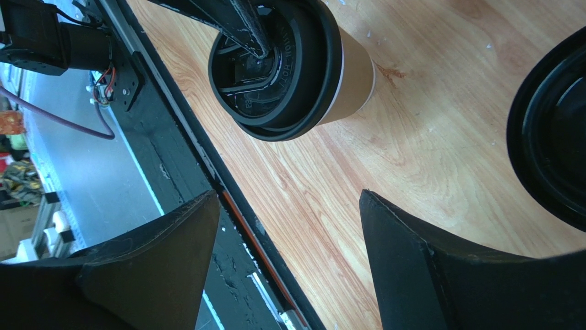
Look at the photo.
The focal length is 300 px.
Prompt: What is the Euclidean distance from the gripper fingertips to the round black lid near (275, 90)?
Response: About 5.7 centimetres

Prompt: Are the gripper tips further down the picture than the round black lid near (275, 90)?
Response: Yes

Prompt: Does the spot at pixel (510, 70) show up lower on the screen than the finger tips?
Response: No

